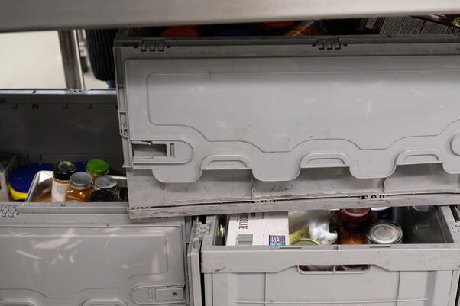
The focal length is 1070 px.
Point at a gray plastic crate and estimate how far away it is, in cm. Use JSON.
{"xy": [317, 118], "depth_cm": 167.9}
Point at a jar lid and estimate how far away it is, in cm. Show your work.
Position in the image: (27, 175)
Edge pixels: (11, 186), (50, 163)
Size in the image = sqrt((50 - 11)^2 + (186 - 163)^2) = 45 px
Physical size ≈ 8.8 cm
Distance from the camera = focal length * physical size / size in the image = 1070 * 8.8 / 45 = 209.2 cm
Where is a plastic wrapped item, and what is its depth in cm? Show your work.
Position in the image: (311, 227)
Edge pixels: (289, 223), (337, 233)
Size in the image = sqrt((337 - 289)^2 + (233 - 223)^2) = 49 px
Physical size ≈ 8.7 cm
Distance from the camera = focal length * physical size / size in the image = 1070 * 8.7 / 49 = 190.0 cm
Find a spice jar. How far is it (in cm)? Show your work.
Position in the image: (61, 180)
Edge pixels: (55, 202), (66, 161)
Size in the image = sqrt((66 - 55)^2 + (202 - 161)^2) = 42 px
Physical size ≈ 7.6 cm
Distance from the camera = focal length * physical size / size in the image = 1070 * 7.6 / 42 = 193.6 cm
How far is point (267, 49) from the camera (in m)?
1.623
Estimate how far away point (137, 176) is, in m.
1.734
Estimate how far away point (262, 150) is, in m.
1.699
